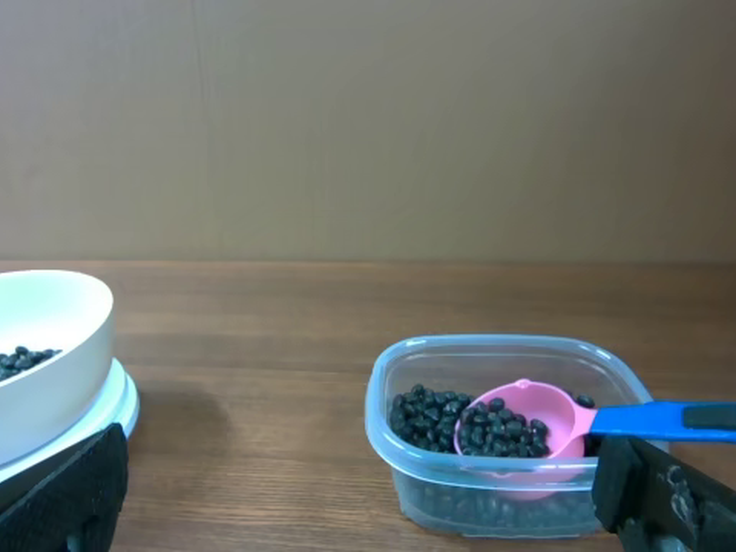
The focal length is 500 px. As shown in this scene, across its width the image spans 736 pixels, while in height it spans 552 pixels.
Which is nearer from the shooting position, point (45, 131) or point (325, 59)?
point (325, 59)

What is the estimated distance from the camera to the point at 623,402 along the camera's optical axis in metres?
0.299

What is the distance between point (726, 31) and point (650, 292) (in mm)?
279

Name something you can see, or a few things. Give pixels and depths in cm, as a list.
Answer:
- plain brown wall [374,124]: 56.8 cm

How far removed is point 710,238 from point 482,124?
0.321 metres

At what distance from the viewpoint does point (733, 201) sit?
58.4cm

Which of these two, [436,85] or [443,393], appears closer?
[443,393]

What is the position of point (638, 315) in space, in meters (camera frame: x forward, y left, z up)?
(0.506, -0.277, -0.040)

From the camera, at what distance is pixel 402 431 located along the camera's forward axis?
12.04 inches

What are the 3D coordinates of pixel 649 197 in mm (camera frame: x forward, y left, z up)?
(587, -335, 94)

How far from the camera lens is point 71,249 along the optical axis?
660mm

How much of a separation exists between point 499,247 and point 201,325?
0.366 metres

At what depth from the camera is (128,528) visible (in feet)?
0.963

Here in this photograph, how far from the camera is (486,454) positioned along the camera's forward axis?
0.285 m

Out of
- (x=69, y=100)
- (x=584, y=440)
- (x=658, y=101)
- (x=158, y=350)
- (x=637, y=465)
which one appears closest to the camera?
(x=637, y=465)

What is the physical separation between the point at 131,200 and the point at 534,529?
1.891 ft

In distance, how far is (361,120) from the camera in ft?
1.862

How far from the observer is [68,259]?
2.161 ft
